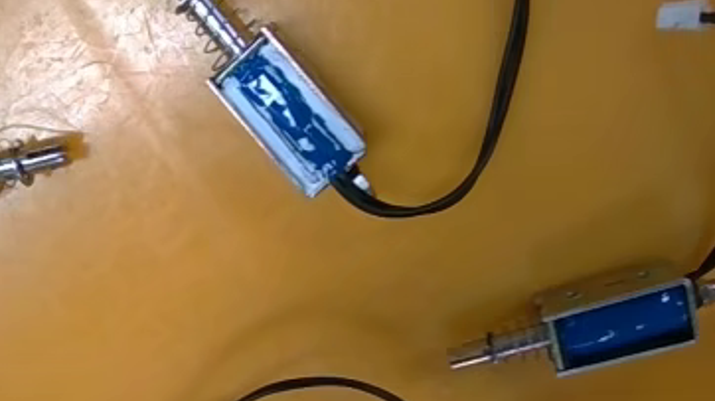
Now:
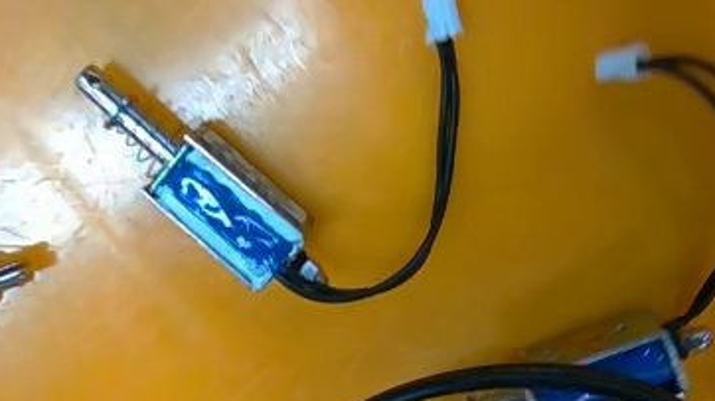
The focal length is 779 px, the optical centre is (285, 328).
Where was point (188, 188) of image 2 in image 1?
[256, 83]
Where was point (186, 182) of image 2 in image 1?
[255, 77]
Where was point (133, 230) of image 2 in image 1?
[180, 125]
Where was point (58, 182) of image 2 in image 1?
[109, 67]
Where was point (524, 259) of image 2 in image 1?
[560, 199]
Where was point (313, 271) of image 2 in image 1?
[364, 184]
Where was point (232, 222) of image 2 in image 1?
[297, 122]
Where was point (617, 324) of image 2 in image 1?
[638, 271]
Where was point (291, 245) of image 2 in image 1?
[350, 155]
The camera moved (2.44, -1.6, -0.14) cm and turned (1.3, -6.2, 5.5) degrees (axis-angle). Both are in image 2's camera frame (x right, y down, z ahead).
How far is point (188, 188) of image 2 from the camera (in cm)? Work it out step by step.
Match in image 1: (256, 83)
Lens distortion: small
Without the rotation = (256, 83) rotated by (-1.3, 6.2, -5.5) degrees = (318, 102)
Disparity in x = 318 - 188 = 130 px
Pixels from centre = 318 - 285 = 33 px
Depth = (focal length * move right - pixels from centre * move ahead) / disparity = (779 * 2.44 - 33 * (-0.14)) / 130 = (1900.76 - (-4.62)) / 130 = 1905.38 / 130 = 14.7 cm
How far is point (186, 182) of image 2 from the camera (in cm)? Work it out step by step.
Match in image 1: (255, 77)
Lens distortion: small
Without the rotation = (255, 77) rotated by (-1.3, 6.2, -5.5) degrees = (316, 96)
Disparity in x = 316 - 186 = 130 px
Pixels from centre = 316 - 285 = 31 px
Depth = (focal length * move right - pixels from centre * move ahead) / disparity = (779 * 2.44 - 31 * (-0.14)) / 130 = (1900.76 - (-4.34)) / 130 = 1905.1 / 130 = 14.7 cm
